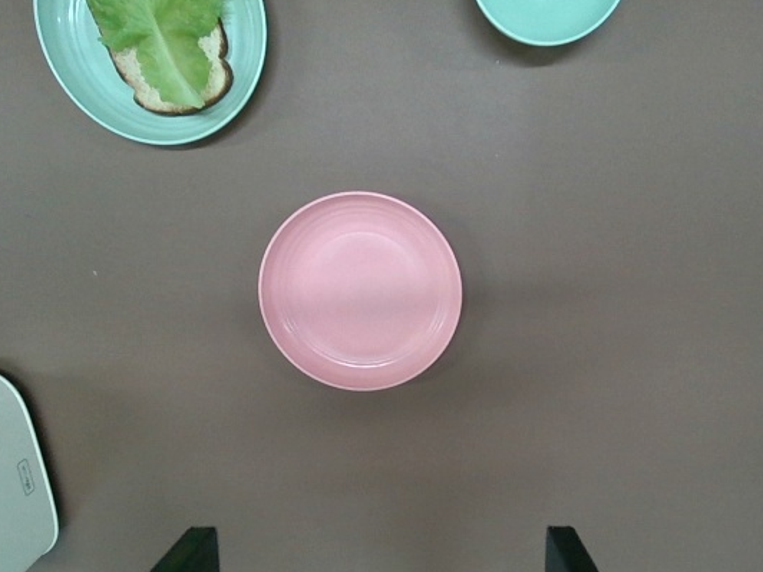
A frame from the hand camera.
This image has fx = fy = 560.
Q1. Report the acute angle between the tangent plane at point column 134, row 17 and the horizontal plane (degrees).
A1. 15°

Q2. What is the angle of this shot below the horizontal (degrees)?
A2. 78°

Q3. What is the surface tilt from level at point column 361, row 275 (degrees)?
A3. 0°

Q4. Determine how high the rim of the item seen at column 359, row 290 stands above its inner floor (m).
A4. 0.02 metres

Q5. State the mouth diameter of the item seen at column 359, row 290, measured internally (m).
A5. 0.18 metres

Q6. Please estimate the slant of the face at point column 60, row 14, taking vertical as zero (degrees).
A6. 69°

